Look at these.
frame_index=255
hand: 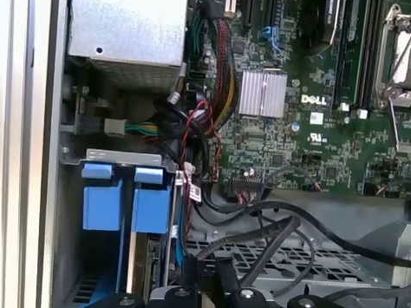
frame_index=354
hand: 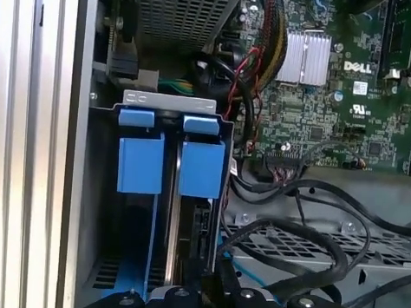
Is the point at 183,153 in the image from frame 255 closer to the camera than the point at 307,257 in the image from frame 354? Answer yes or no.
No.
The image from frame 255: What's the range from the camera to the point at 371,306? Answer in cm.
28.7
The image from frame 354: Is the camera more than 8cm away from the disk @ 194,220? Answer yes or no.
Yes.
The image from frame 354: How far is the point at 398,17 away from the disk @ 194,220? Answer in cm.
26.8
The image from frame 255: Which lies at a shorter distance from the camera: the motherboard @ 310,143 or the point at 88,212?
point at 88,212
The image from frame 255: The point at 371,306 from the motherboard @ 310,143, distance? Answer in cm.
15.7
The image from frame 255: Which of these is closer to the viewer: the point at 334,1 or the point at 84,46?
point at 84,46
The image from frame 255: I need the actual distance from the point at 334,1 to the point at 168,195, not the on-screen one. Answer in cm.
20.3
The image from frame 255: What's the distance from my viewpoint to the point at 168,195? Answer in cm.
20.3
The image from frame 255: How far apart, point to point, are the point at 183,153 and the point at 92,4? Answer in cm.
13.9
